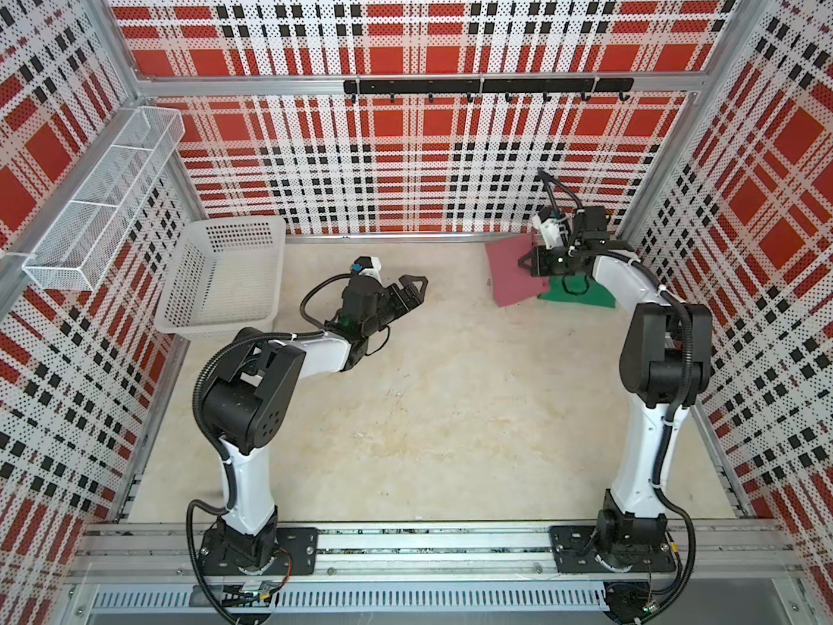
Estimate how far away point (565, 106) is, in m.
0.978
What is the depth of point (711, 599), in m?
0.703
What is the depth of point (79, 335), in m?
0.774
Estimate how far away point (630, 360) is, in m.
0.605
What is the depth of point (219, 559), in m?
0.740
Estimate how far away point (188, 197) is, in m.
1.119
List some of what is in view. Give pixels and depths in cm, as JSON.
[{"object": "white plastic laundry basket", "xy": [225, 274], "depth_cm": 115.9}, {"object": "aluminium base rail", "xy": [171, 550], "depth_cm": 76.4}]
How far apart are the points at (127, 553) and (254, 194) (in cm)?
82.7
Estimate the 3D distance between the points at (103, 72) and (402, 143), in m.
0.619
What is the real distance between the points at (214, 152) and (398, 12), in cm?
54.4
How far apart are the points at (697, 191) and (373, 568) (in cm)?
102.0
